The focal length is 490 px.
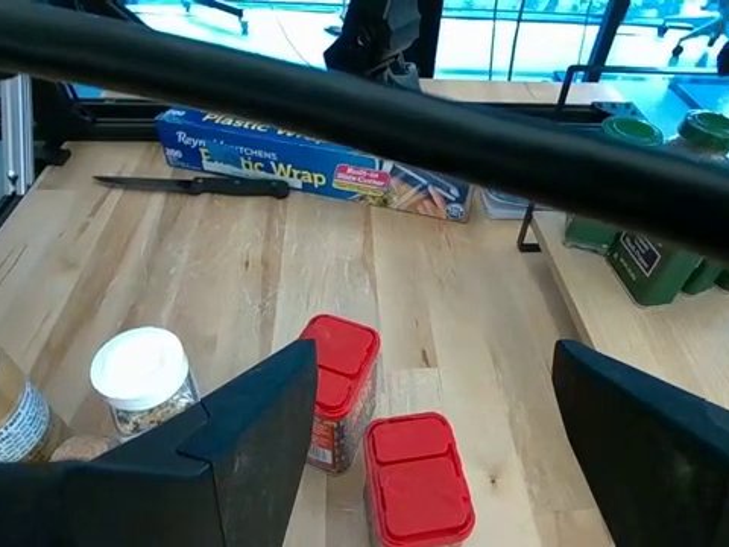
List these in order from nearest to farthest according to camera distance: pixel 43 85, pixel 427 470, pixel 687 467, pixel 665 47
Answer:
1. pixel 687 467
2. pixel 427 470
3. pixel 43 85
4. pixel 665 47

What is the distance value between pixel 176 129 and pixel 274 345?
28.6 cm

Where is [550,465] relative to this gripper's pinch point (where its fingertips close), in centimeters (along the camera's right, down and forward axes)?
(11.1, 11.2, 21.9)

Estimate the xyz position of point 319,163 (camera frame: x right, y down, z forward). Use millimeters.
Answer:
(-45, -114, 512)

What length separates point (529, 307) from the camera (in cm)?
42.8

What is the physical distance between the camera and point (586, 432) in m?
0.088

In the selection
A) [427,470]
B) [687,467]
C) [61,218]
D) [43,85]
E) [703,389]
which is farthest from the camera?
[43,85]

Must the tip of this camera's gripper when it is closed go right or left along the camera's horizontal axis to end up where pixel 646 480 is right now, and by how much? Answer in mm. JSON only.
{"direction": "right", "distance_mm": 26}

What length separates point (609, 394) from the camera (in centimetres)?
8.0

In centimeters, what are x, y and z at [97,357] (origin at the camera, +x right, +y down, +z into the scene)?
(-13.6, 4.3, 25.8)

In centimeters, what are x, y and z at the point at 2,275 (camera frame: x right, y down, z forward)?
(-31.9, 0.2, 44.9)

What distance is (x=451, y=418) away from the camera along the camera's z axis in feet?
1.157

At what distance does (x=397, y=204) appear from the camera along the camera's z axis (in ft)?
1.698

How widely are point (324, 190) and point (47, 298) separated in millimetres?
272

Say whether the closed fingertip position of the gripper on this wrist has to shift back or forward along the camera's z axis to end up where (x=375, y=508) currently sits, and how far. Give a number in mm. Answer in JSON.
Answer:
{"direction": "forward", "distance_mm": 127}

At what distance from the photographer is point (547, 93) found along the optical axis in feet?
2.323

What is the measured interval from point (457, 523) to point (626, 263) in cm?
26.6

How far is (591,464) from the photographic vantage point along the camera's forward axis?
0.087 m

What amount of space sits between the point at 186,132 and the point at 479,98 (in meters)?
0.396

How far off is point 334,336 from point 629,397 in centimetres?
23.6

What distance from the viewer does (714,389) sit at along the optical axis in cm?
32.1

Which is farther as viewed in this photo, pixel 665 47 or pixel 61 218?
pixel 665 47

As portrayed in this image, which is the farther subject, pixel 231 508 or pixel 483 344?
pixel 483 344

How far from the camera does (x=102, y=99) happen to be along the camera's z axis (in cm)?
63.0

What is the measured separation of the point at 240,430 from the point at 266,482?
15 millimetres

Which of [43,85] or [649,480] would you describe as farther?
[43,85]

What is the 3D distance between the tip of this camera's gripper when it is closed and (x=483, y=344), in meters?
0.306
